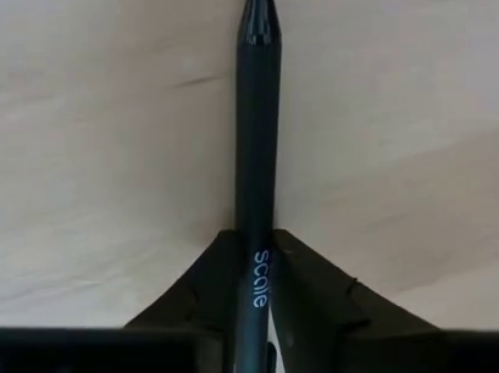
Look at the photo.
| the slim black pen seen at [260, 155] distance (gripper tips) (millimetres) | 31 |
